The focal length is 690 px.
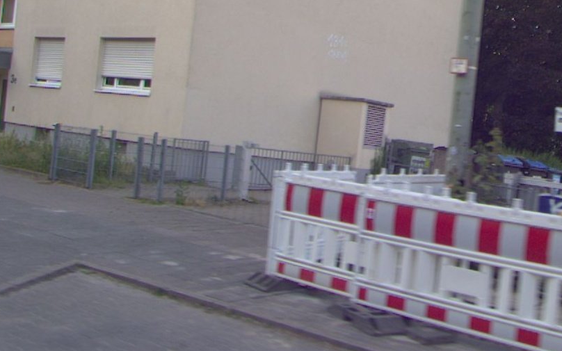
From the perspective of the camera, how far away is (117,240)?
357 inches

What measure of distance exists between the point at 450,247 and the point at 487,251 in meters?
0.33

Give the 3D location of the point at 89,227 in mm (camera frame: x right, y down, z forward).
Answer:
(-2438, 659, 9791)

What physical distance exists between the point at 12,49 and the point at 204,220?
14868 mm

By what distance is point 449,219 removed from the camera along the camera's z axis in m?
5.23

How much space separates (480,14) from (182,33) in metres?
9.96

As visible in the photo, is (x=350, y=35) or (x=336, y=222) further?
(x=350, y=35)

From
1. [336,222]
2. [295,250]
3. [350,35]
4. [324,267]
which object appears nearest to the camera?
[336,222]

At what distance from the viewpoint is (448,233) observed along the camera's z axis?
5223 millimetres

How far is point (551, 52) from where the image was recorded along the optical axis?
2368 cm

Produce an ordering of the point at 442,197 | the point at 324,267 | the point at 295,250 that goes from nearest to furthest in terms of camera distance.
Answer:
the point at 295,250
the point at 324,267
the point at 442,197

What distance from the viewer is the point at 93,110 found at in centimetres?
1967

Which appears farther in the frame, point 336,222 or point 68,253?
point 68,253

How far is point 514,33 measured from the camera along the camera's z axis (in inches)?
937

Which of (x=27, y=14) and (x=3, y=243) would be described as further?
(x=27, y=14)

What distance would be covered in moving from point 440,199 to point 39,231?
4.96 meters

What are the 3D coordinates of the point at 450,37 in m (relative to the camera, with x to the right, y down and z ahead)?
(6.02, -4.76, 23.90)

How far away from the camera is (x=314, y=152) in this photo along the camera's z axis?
19.8 meters

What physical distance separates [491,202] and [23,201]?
7.48 m

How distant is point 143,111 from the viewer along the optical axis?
18009 mm

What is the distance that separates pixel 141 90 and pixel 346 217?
42.9 feet

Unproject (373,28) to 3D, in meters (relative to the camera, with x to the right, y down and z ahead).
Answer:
(2.88, -4.38, 21.01)

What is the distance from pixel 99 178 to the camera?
1554cm
